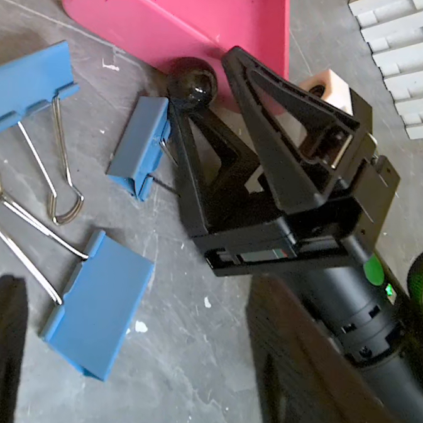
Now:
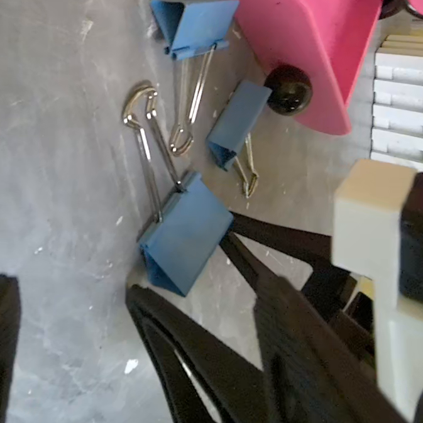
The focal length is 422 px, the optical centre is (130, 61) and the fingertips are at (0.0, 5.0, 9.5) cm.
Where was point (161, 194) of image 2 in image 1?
[51, 273]
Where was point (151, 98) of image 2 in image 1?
out of view
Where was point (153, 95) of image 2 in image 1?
out of view
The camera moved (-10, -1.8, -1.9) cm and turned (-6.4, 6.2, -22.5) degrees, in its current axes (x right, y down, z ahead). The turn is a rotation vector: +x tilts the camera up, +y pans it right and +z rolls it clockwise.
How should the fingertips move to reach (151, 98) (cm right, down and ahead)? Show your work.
Same point in image 1: out of view, so can't triangulate
Depth ~ 20.4 cm
Right of the camera = (x - centre x) * depth / focal length = (151 - 130) * 20.4 / 422 = 1.0 cm
Down from the camera = (y - centre y) * depth / focal length = (98 - 61) * 20.4 / 422 = 1.8 cm
Offset = (right, down, depth) - fingertips = (1.0, 1.8, 20.4) - (0.0, 5.0, 9.5) = (1.0, -3.2, 10.9) cm
Would closing now pinch that exact spot? no
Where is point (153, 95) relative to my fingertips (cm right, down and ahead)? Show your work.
Same point in image 1: out of view, so can't triangulate
Depth ~ 20.5 cm
Right of the camera ~ 1.1 cm
Down from the camera ~ 1.5 cm
Offset = (right, down, depth) - fingertips = (1.1, 1.5, 20.5) - (0.0, 5.0, 9.5) = (1.1, -3.5, 11.0) cm
Would closing now pinch that exact spot? no
